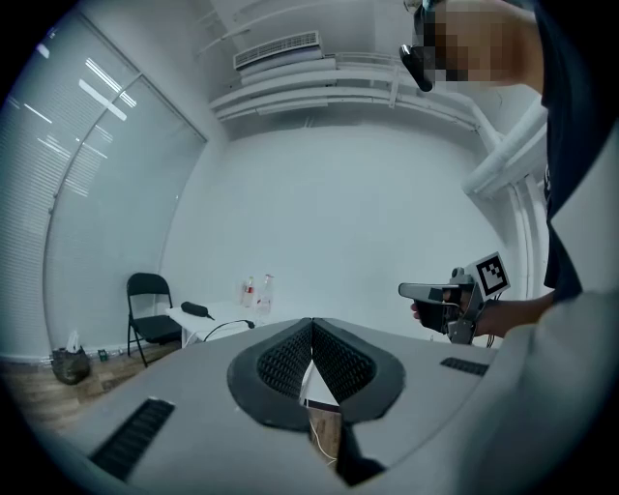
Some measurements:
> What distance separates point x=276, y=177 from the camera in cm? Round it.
Around 130 cm
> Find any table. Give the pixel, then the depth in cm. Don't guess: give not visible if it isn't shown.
x=215, y=326, 61 cm
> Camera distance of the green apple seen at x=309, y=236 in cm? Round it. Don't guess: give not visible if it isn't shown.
not visible
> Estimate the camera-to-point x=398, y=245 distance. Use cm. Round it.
Around 96 cm
